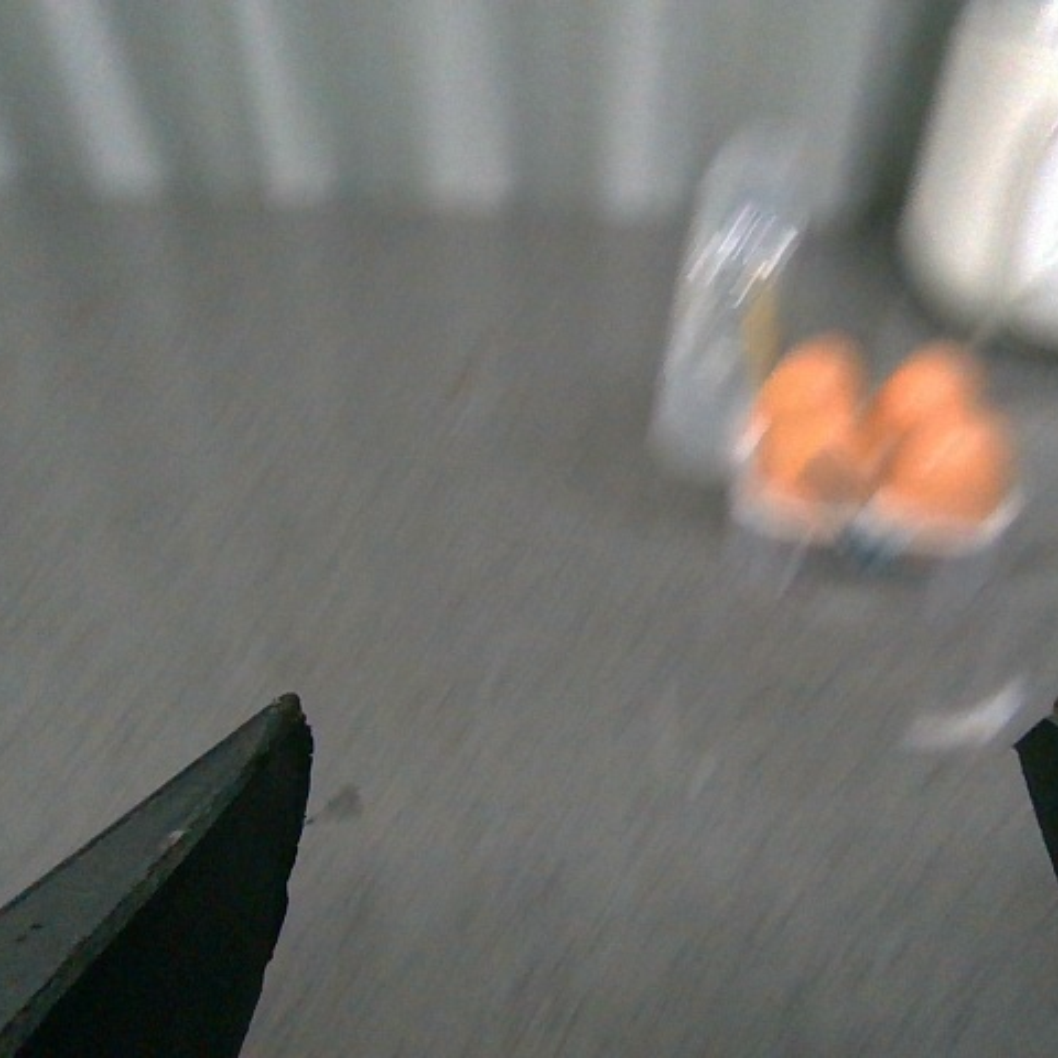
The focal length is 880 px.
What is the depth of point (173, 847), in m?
0.073
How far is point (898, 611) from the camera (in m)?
0.297
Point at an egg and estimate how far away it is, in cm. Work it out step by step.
Position in the image: (951, 472)
Endpoints: (943, 519), (950, 412)
Apparent size = sqrt((950 - 943)^2 + (519 - 412)^2) = 107 px
Actual size: about 3.7 cm
Depth = focal length * actual size / apparent size = 880 * 3.7 / 107 = 30.4 cm
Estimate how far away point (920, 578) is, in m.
0.311
